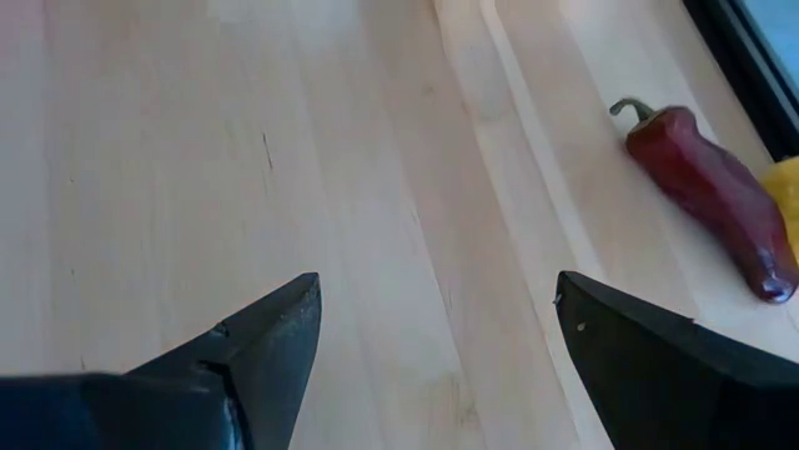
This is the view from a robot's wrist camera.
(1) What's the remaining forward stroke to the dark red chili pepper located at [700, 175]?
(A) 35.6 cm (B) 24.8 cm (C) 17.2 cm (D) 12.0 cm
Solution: D
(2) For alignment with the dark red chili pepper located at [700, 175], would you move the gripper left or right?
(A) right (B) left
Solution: A
